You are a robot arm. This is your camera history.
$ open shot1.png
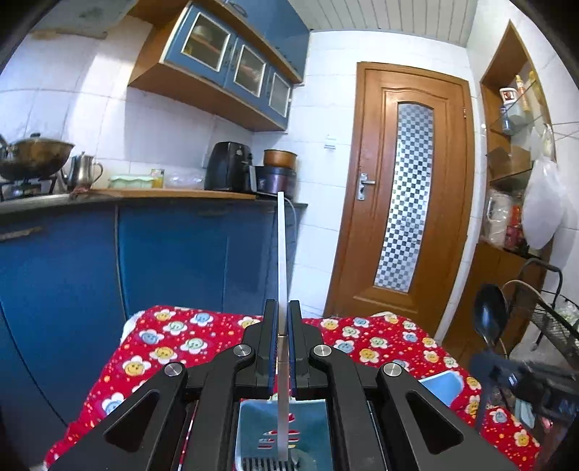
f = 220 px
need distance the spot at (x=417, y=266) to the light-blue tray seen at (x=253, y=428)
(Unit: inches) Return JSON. {"answer_in": 57.6}
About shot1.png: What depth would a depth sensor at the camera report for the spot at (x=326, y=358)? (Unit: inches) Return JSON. {"answer_in": 2.9}
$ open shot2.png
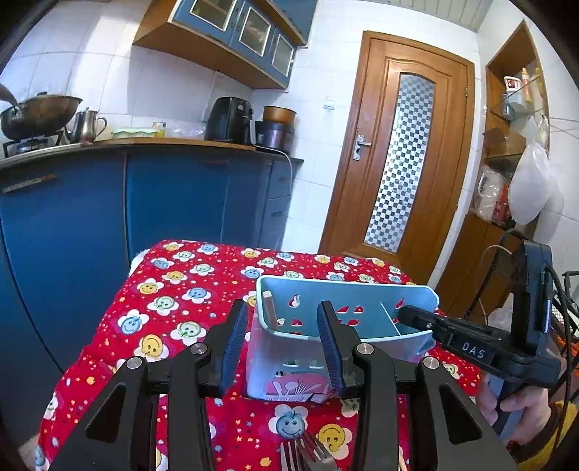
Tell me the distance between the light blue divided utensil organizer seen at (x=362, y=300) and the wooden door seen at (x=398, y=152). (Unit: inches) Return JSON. {"answer_in": 55.8}
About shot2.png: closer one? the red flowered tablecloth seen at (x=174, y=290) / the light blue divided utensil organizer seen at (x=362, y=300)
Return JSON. {"answer": "light blue divided utensil organizer"}
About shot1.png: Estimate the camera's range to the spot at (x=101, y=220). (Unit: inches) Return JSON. {"answer_in": 16.0}
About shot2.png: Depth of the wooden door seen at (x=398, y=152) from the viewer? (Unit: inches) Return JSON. {"answer_in": 49.0}
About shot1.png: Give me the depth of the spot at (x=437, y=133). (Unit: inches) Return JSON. {"answer_in": 42.2}
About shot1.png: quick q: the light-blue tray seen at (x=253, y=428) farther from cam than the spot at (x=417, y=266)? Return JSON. {"answer": false}
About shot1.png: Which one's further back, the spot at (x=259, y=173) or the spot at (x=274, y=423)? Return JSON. {"answer": "spot at (x=259, y=173)"}
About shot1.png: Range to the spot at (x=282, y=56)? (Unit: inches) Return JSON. {"answer_in": 41.3}
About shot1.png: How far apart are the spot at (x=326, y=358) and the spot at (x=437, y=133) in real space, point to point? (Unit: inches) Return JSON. {"answer_in": 63.7}
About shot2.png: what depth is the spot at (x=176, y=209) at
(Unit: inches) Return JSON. {"answer_in": 27.3}
